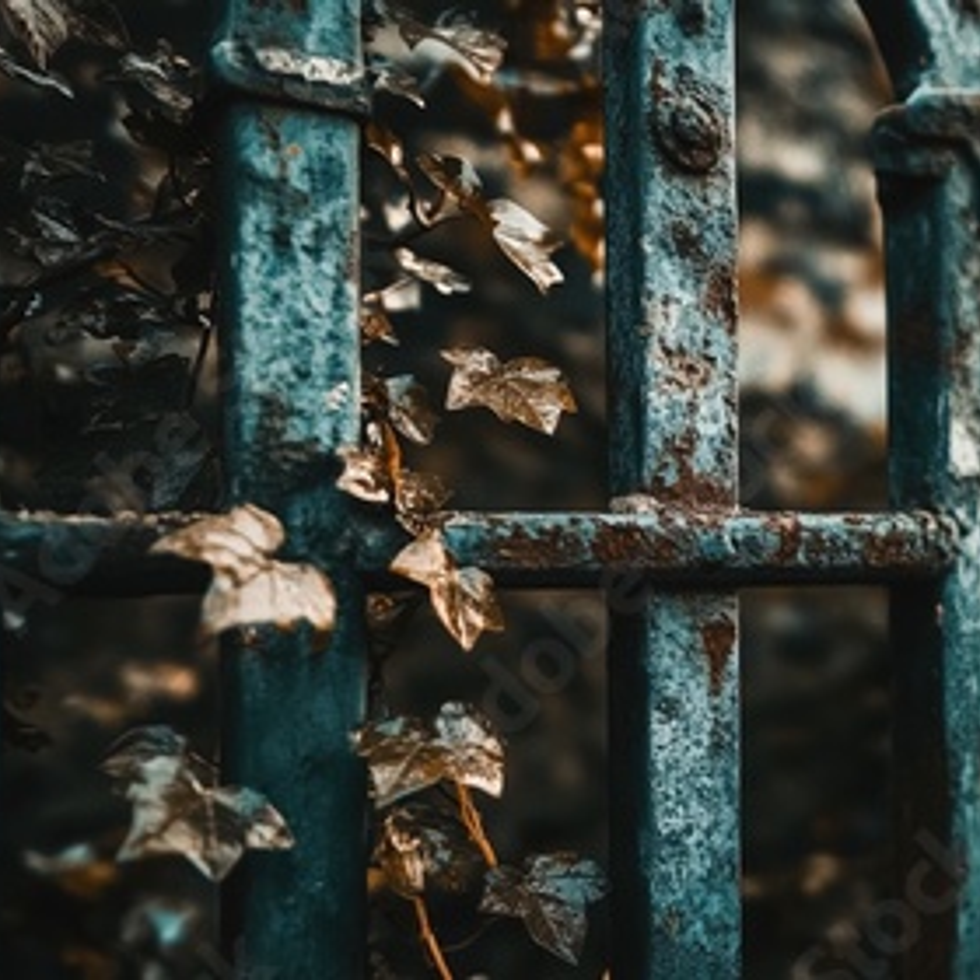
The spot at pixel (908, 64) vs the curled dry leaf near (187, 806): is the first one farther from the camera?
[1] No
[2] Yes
2
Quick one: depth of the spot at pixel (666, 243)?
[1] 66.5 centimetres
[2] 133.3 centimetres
1
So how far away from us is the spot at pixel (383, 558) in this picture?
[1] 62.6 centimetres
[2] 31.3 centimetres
1
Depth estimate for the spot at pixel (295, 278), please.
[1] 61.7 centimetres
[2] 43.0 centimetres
1
